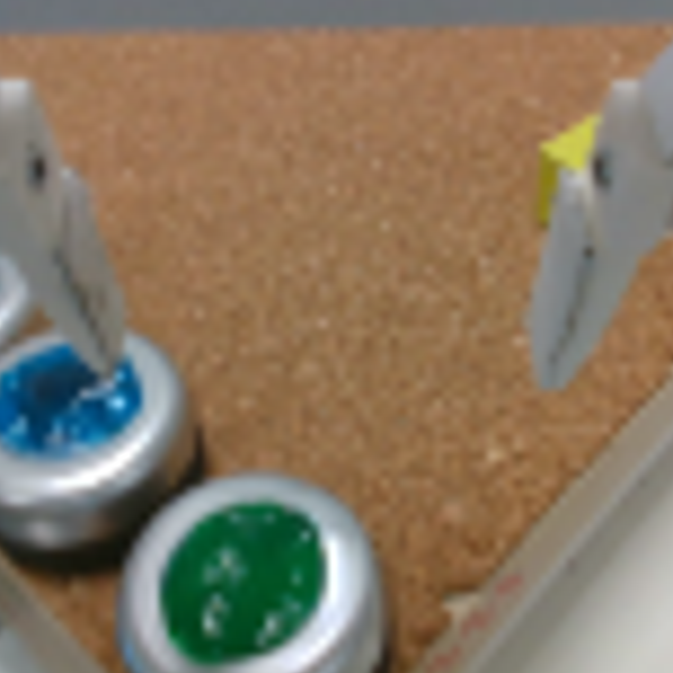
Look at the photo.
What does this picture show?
A blurry close view of a speckled brown, cork-like surface with two silver-rimmed round objects, one with a green top and one with a blue top, a yellow block, and two grey gripper fingers.
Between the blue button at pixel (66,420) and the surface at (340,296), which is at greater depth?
surface at (340,296)
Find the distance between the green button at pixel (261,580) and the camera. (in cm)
22.8
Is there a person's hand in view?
No, no hand can be seen.
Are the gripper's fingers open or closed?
They are open, with a wide gap between them.
